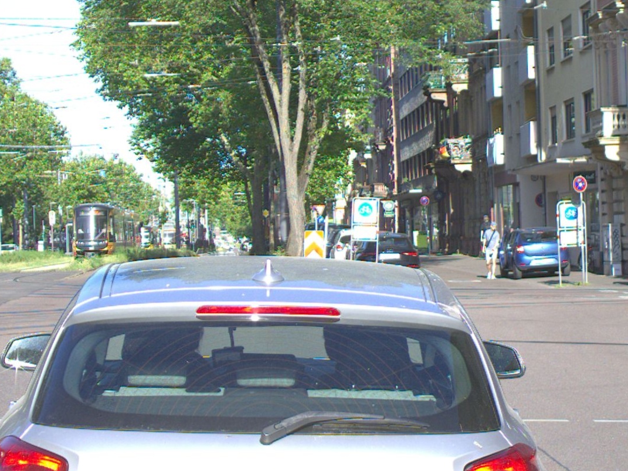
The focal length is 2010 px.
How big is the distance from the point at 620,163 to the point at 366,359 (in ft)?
186

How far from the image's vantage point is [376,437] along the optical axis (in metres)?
5.13

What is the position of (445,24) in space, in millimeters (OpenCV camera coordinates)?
(4225, -6725, 64781)

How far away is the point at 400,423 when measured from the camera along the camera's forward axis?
5.53 m

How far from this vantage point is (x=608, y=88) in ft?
210

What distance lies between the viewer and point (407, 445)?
16.9 ft

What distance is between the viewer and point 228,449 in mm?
5075

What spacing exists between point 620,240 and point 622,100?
427cm

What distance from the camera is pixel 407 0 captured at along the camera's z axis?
210ft

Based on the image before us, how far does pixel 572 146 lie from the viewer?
2810 inches

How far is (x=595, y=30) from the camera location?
65.6 m

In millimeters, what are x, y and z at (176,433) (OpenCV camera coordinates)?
(-358, 512, 5219)

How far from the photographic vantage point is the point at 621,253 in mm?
59483

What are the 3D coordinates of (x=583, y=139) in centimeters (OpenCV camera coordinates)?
(923, -327, 6891)

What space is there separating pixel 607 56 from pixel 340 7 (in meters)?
8.88

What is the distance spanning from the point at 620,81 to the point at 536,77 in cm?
1795

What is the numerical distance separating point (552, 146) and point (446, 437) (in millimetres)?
69354
